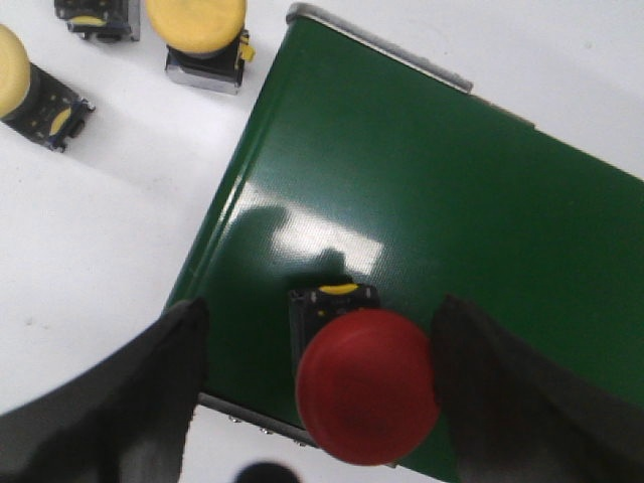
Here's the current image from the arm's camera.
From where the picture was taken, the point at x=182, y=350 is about 10.5 centimetres away.
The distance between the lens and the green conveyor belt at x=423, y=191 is 20.5 centimetres.
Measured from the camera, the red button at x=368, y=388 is 13.2 centimetres away.
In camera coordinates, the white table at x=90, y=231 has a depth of 25.4 centimetres.
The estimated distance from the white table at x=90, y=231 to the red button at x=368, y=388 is 18.3 centimetres.
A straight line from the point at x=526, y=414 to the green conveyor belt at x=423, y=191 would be 13.2 centimetres long.
